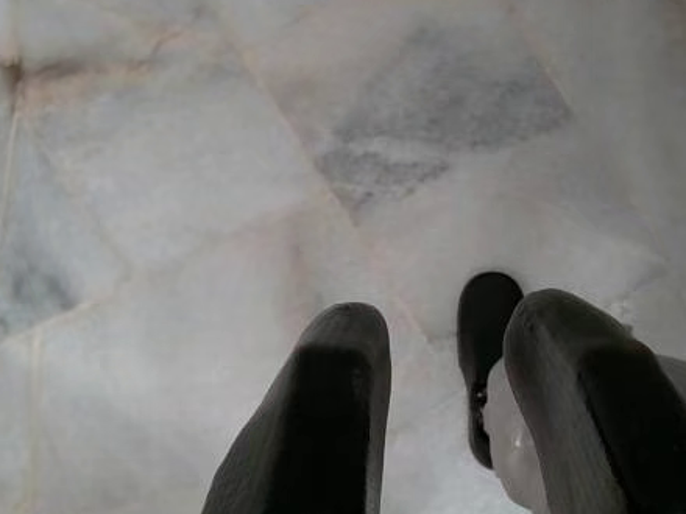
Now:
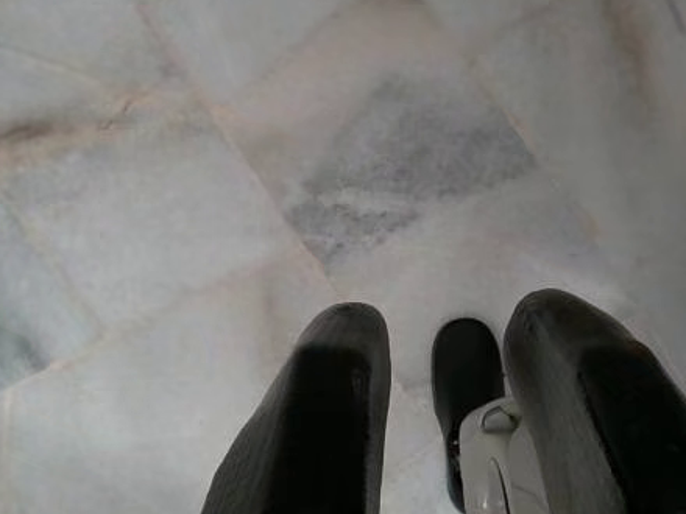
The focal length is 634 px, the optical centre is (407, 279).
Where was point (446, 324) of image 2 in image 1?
[474, 277]
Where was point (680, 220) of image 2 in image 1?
out of view
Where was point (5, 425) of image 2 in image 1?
[34, 363]
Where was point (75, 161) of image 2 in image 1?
[105, 101]
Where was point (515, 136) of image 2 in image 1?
[552, 88]
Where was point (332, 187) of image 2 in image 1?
[363, 135]
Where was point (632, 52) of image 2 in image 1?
[678, 3]
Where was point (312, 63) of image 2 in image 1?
[346, 6]
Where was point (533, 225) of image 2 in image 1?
[567, 180]
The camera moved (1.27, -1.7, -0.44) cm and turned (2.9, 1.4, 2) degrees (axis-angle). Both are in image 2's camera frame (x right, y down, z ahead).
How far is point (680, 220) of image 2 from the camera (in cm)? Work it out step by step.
In image 1: out of view, so can't triangulate
Depth ≈ 65.4 cm
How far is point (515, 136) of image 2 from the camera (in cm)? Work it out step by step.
In image 1: (552, 88)
Lens distortion: small
Without the rotation = (552, 88) rotated by (-2.9, -1.4, -2) degrees = (528, 119)
Parallax in y = 119 - 136 = -17 px
Pixels from centre = 119 - 279 = -160 px
Depth = (focal length · move down - pixels from centre · move ahead) / parallax = (634 · (-1.7) - (-160) · (-0.44)) / (-17) = (-1077.8 - 70.4) / (-17) = -1148.2 / (-17) = 67.5 cm
